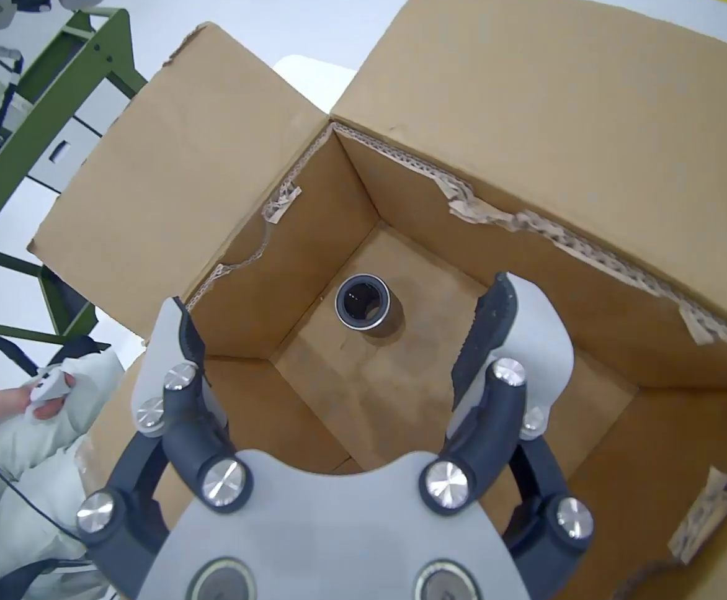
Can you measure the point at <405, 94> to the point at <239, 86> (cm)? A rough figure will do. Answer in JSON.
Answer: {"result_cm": 12}
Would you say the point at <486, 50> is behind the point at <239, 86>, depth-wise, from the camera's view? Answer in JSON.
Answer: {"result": false}
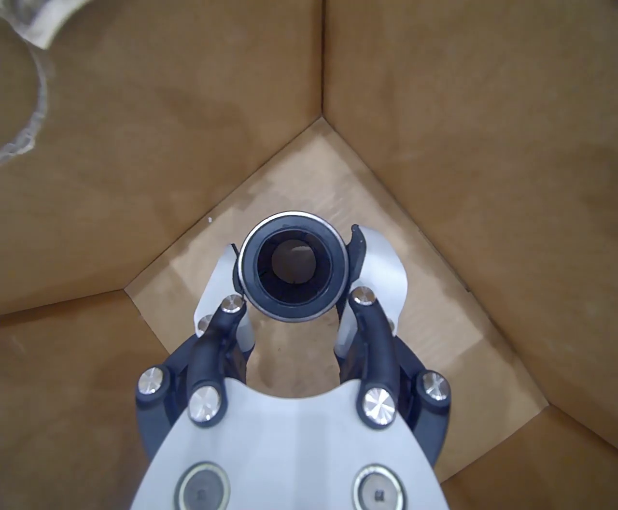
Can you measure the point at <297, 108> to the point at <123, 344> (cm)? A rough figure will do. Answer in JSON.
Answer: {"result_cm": 20}
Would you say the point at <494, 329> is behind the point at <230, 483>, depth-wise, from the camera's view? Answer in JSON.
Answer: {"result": true}
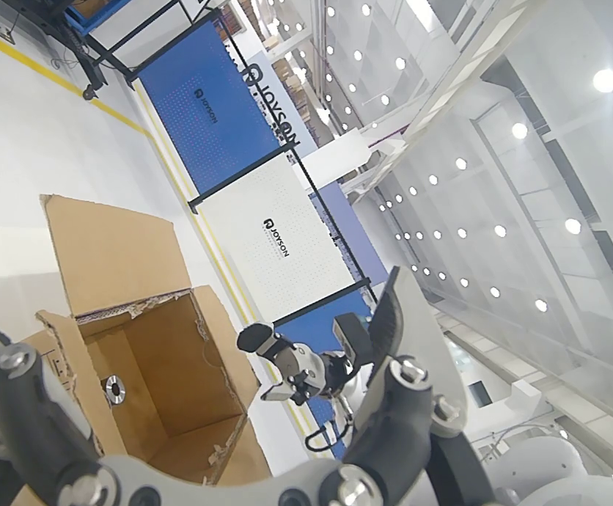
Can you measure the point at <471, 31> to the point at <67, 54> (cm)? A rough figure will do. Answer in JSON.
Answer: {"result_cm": 463}
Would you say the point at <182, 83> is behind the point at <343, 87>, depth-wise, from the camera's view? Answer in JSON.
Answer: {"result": false}
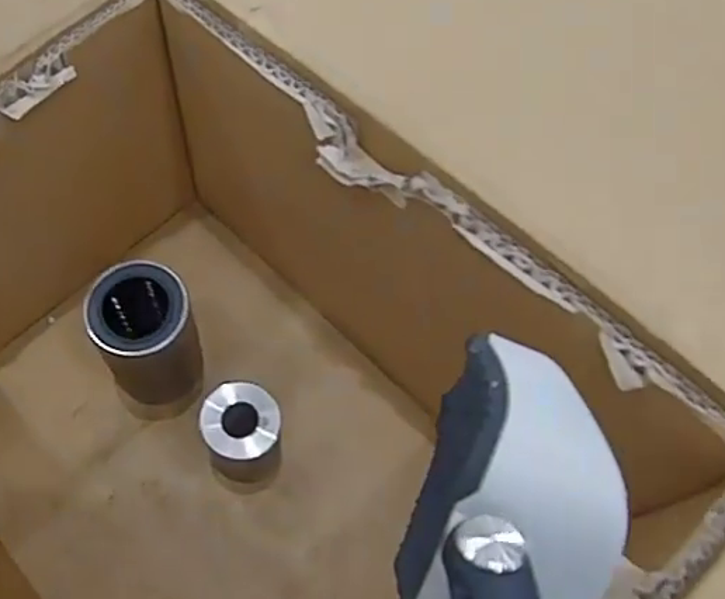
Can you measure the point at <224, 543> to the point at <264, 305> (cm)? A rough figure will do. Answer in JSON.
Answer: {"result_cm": 14}
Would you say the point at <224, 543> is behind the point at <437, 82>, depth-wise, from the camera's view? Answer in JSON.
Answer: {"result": true}
